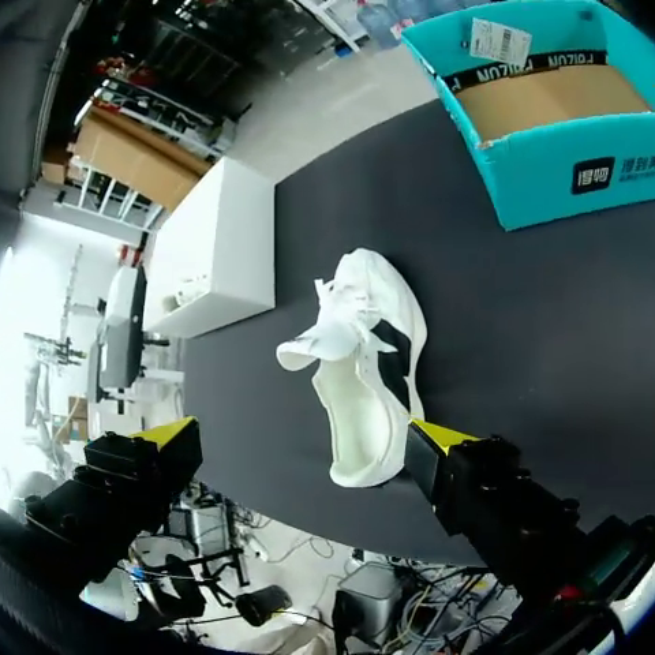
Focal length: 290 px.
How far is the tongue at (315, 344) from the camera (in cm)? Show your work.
Actual size ≈ 8.0 cm
Edges: (277, 357), (354, 332)
Apparent size = √((354 − 277)² + (357 − 332)²) = 81 px
Depth = focal length × actual size ÷ apparent size = 290 × 8.0 ÷ 81 = 28.6 cm
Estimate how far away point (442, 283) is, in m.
0.33
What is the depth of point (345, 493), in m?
0.37
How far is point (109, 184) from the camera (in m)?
3.44
